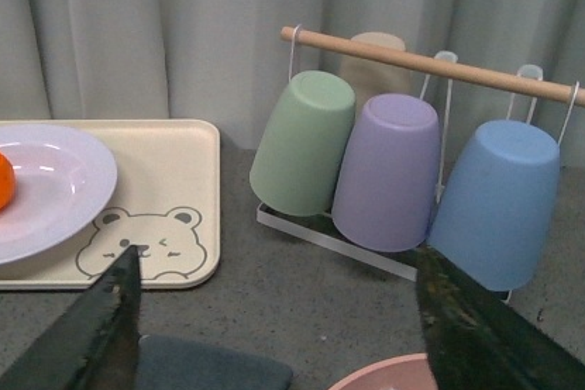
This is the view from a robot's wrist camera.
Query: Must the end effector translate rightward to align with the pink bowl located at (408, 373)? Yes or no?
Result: Yes.
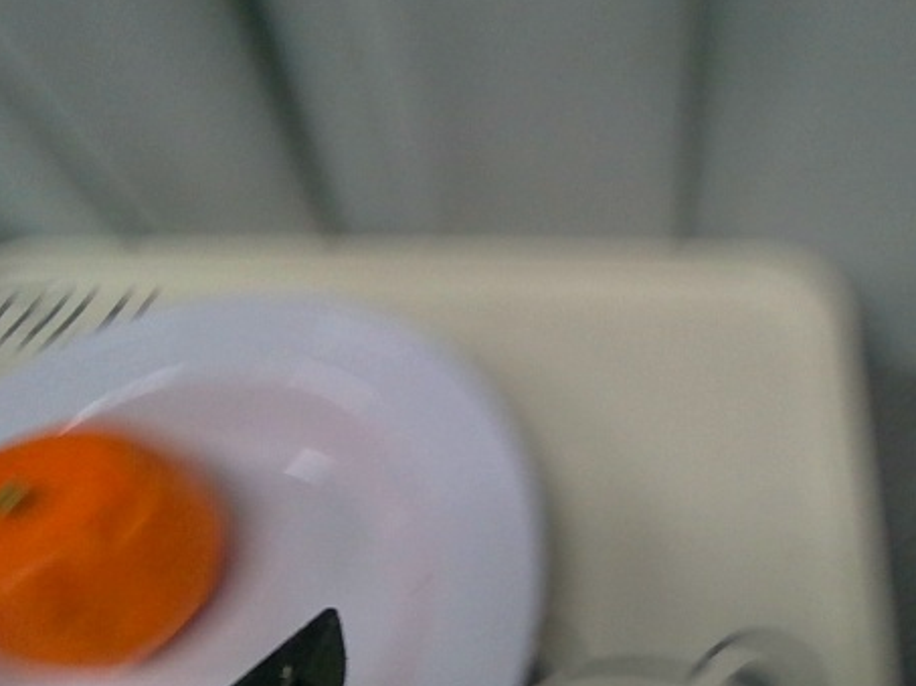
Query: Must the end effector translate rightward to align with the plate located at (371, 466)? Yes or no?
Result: No.
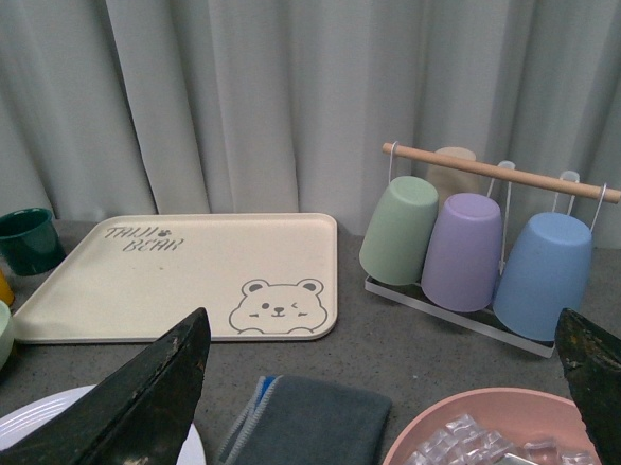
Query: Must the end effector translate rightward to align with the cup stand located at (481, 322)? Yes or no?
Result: Yes.
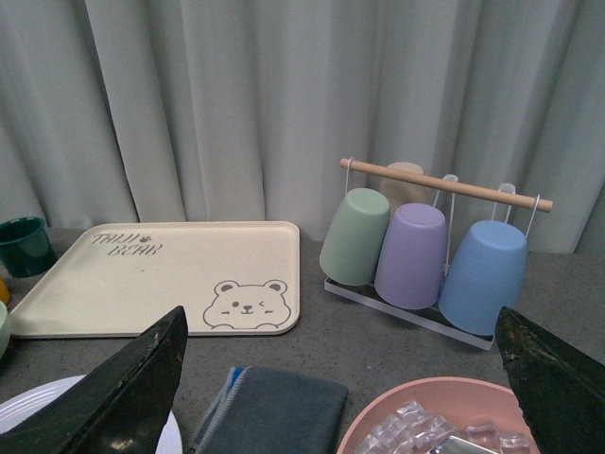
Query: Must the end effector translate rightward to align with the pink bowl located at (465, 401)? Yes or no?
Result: Yes.
